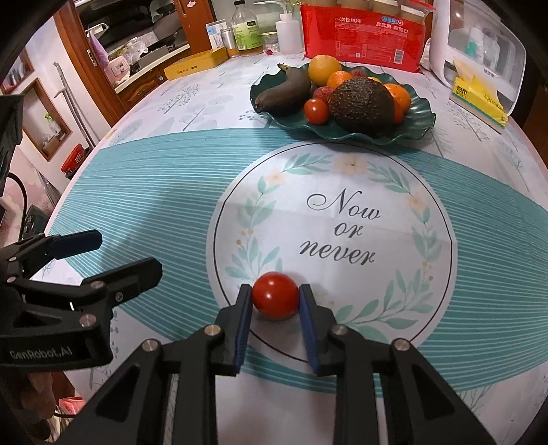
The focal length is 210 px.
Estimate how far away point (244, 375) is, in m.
0.109
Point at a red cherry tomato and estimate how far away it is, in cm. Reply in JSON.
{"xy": [275, 295], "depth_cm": 11.2}
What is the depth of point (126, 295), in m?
0.081
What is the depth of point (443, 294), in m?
0.110
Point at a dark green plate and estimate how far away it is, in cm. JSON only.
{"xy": [419, 126], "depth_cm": 16.7}
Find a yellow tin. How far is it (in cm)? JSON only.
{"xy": [195, 63], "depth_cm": 41.0}
